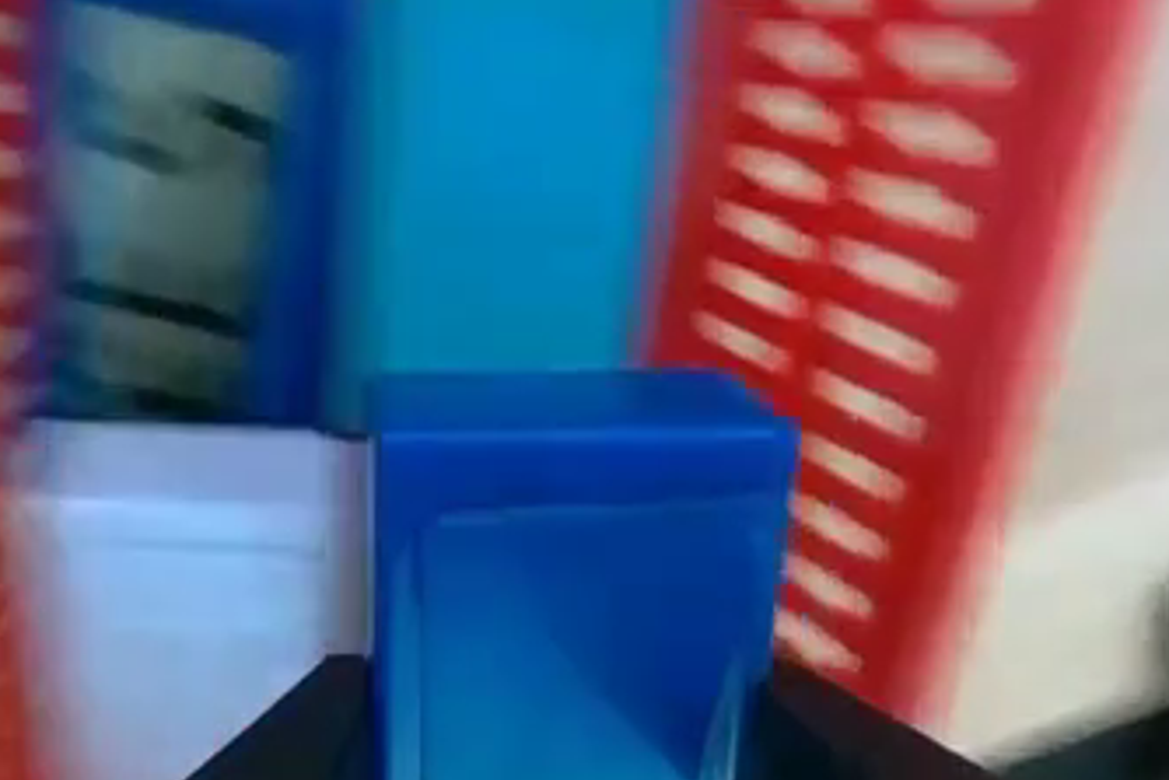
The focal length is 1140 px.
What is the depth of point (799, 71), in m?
0.143
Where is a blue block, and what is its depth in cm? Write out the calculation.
Pixel: (582, 487)
Opposite edges: (379, 692), (747, 692)
Size in the image = 747 - 379 = 368 px
Physical size ≈ 3.1 cm
Distance = focal length · physical size / size in the image = 1140 · 3.1 / 368 = 9.6 cm
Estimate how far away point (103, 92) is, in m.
0.131
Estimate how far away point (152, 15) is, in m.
0.129
